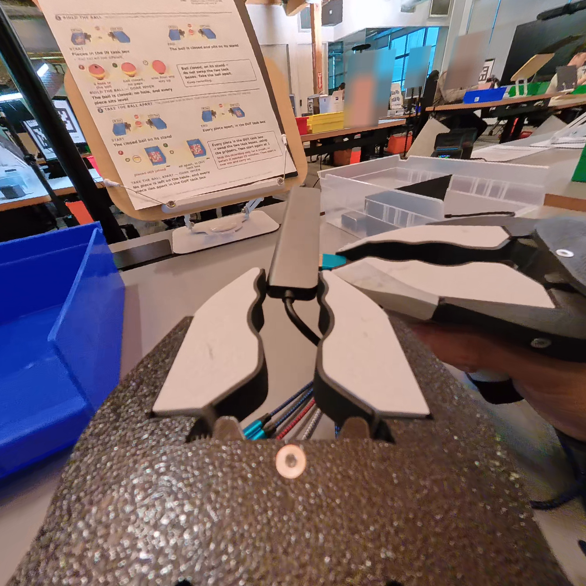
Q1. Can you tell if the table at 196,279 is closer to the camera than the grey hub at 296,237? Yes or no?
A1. no

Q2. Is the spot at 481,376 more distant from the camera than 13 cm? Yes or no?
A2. yes

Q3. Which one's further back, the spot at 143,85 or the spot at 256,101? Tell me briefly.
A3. The spot at 256,101 is further away.

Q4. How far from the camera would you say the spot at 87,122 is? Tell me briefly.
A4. The camera is 35.1 cm from the spot at 87,122.

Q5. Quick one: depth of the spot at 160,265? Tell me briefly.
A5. Approximately 45.4 cm.

